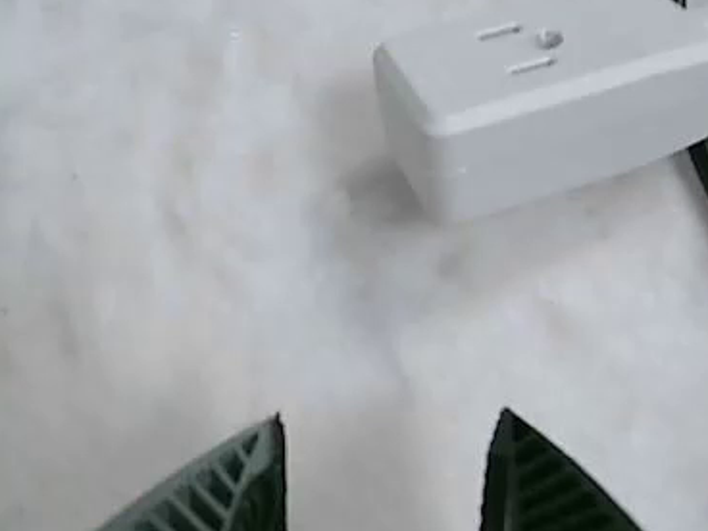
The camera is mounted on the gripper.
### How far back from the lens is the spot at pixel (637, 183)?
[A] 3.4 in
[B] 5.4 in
[B] 5.4 in

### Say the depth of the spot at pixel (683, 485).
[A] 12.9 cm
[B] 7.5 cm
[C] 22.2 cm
[A] 12.9 cm

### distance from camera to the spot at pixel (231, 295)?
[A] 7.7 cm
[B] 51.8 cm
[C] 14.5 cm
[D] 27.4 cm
[C] 14.5 cm

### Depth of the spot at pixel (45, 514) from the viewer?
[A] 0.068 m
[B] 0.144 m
[B] 0.144 m

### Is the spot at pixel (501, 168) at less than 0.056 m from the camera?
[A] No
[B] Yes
[A] No

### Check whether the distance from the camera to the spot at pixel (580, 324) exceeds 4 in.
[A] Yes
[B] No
[A] Yes

